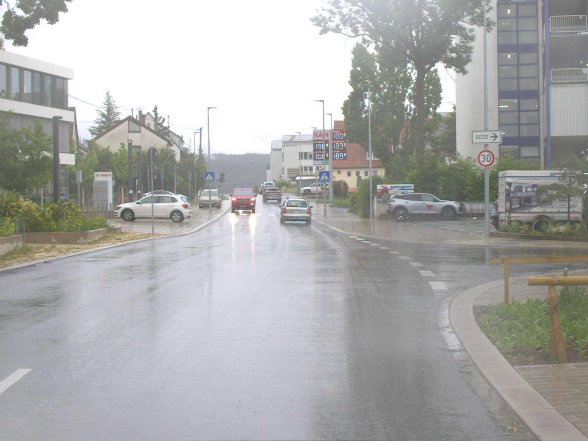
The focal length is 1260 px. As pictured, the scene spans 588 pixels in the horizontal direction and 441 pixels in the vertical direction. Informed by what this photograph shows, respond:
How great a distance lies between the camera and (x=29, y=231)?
34926 millimetres

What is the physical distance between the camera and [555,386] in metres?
10.2

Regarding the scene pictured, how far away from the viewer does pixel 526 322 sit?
573 inches

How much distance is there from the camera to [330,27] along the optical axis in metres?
75.5

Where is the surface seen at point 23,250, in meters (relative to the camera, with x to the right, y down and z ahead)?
(-7.01, 0.78, 32.60)

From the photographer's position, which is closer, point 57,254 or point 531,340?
point 531,340

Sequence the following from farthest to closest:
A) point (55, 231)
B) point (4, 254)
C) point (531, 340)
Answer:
point (55, 231) > point (4, 254) > point (531, 340)

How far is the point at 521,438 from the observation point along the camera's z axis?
8083mm

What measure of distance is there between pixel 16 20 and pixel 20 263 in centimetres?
563

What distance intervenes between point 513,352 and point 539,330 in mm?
967

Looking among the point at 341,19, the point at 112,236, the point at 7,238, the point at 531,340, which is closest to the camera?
the point at 531,340

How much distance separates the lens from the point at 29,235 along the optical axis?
34926mm

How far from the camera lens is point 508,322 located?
14871 millimetres

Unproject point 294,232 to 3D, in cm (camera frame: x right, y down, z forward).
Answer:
(4, 66, 6888)

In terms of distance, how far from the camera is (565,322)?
43.9 feet

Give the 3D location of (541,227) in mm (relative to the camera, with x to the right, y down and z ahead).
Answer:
(8090, 222, 41287)

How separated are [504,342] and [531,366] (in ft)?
5.02

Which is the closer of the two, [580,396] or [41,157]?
[580,396]

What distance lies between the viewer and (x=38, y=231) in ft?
127

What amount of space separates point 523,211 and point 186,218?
2681cm

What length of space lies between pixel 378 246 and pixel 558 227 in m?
5.95

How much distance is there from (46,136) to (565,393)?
63264 mm
